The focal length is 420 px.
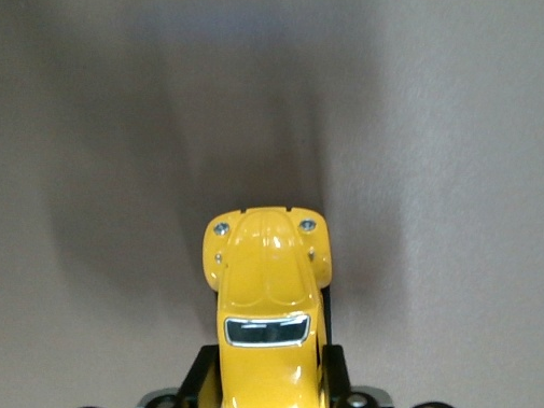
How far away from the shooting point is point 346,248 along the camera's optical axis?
0.522 ft

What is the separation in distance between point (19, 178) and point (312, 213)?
0.370 ft

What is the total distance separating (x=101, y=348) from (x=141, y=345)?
0.057ft

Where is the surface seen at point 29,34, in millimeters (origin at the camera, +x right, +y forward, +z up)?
(-85, 153, 59)

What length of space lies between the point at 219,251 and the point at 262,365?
0.042 metres

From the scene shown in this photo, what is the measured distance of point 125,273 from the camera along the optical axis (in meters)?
0.170

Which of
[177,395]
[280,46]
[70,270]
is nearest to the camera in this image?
[177,395]

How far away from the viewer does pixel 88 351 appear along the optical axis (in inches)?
7.08

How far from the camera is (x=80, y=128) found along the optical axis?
15.9cm

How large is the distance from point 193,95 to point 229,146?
0.022 metres

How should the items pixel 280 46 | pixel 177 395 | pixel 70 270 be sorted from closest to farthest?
pixel 177 395 < pixel 280 46 < pixel 70 270

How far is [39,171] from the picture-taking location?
16.4 centimetres

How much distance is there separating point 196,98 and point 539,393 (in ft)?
0.601

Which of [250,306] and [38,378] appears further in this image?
[38,378]

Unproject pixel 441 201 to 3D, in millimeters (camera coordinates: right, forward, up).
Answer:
(63, 152, 1)

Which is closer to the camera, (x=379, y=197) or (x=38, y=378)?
(x=379, y=197)

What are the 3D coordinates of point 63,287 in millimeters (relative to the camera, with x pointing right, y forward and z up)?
(-85, 174, -34)

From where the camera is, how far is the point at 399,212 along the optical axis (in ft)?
0.506

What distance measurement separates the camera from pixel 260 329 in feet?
0.439

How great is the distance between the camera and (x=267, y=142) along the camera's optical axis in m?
0.154

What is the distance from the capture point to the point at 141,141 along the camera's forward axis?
0.518 feet

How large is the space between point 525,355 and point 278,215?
11.8 cm

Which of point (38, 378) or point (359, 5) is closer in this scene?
point (359, 5)
